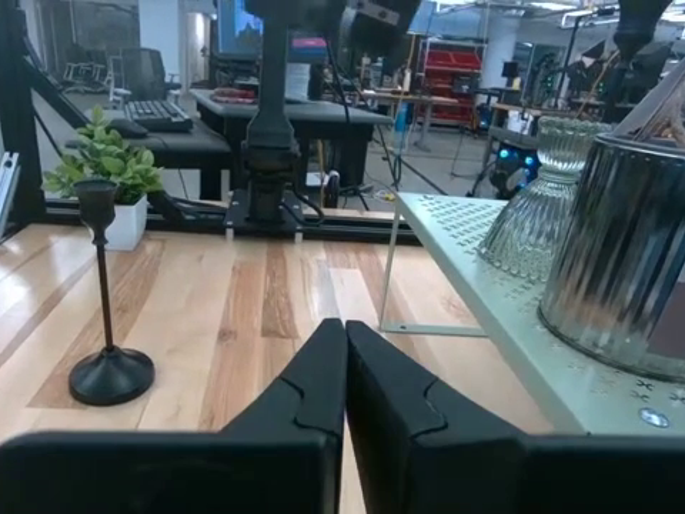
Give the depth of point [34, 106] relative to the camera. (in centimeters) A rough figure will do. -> 62 cm
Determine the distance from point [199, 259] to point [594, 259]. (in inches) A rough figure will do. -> 21 in
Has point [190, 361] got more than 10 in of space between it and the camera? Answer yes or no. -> yes
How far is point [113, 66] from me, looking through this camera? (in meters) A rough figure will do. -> 3.70 m
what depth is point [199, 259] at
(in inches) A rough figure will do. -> 25 in
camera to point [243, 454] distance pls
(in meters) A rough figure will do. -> 0.03 m
